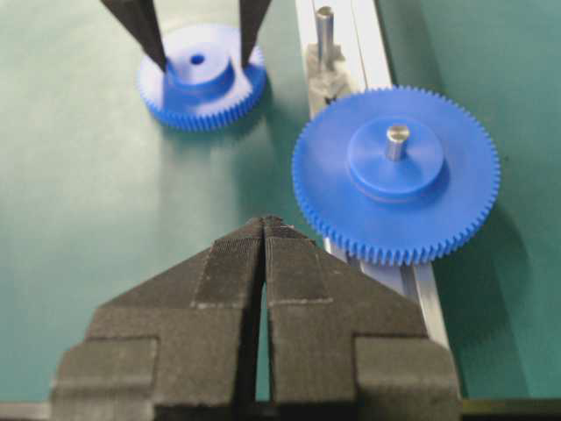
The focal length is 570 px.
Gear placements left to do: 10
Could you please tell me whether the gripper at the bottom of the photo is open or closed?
The gripper looks closed, with its two fingers meeting.
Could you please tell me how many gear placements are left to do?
There are 10 gear placements left to do.
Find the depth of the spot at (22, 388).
34.1 centimetres.
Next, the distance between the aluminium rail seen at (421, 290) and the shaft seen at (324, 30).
Estimated: 18.1 centimetres.
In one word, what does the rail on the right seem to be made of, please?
Metal
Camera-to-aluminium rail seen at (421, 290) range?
It's 32.9 centimetres away.
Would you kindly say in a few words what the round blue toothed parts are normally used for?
Transmitting rotation between shafts
